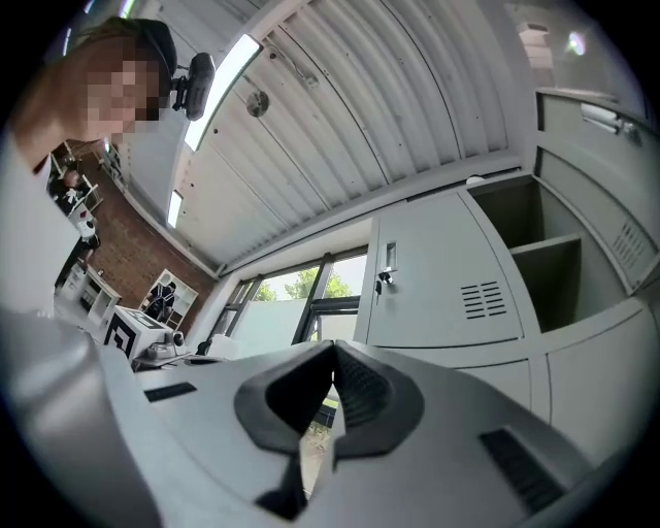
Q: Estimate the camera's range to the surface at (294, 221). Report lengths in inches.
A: 80.3
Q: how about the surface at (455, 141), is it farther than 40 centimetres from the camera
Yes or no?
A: yes
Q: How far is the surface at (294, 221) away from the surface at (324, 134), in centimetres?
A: 115.0
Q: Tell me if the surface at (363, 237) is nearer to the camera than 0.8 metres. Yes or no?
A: no
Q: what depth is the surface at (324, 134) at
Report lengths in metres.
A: 1.146
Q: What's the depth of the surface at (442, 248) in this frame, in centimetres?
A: 30.0
